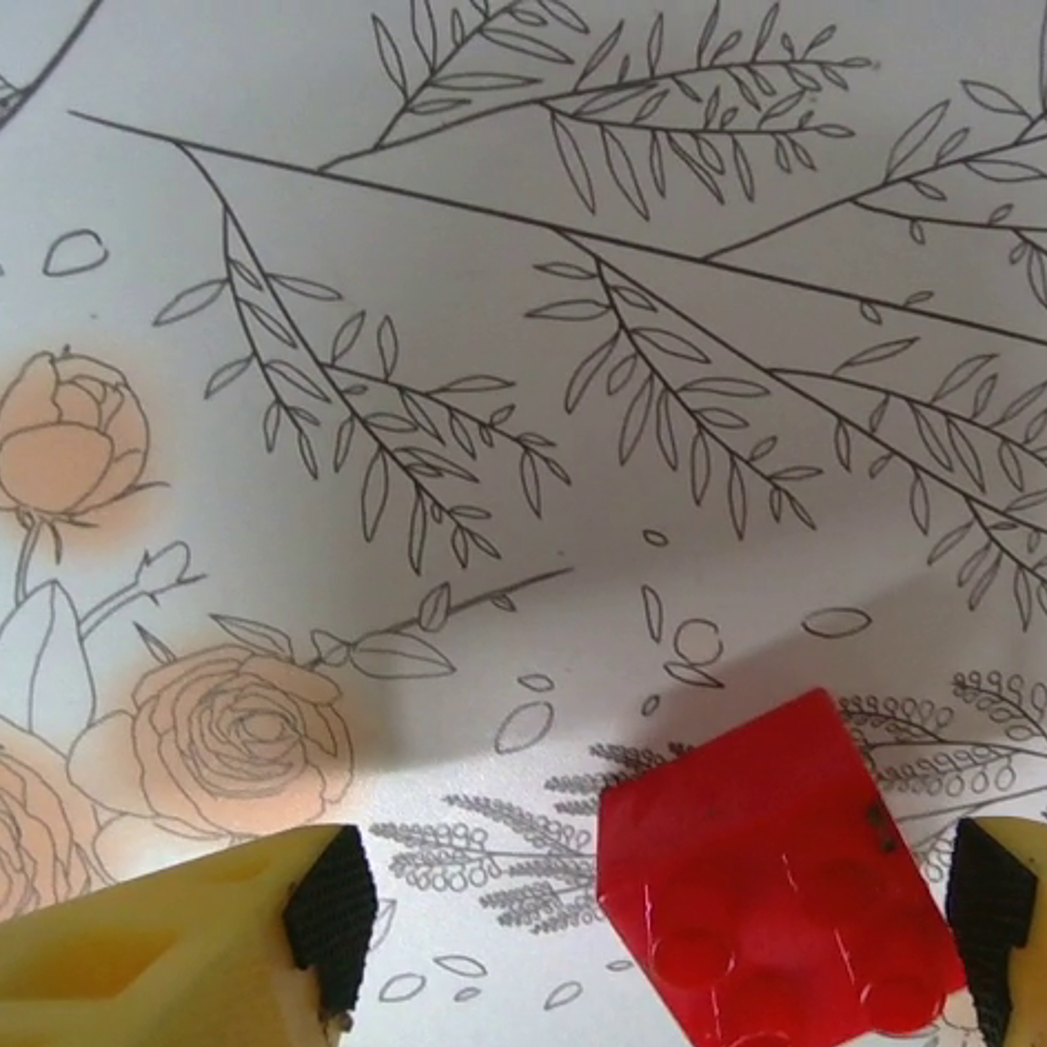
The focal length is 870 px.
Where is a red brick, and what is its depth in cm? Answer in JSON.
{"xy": [777, 899], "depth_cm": 8.7}
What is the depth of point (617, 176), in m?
0.089
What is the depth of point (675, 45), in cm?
8.6
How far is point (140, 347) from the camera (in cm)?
9.2
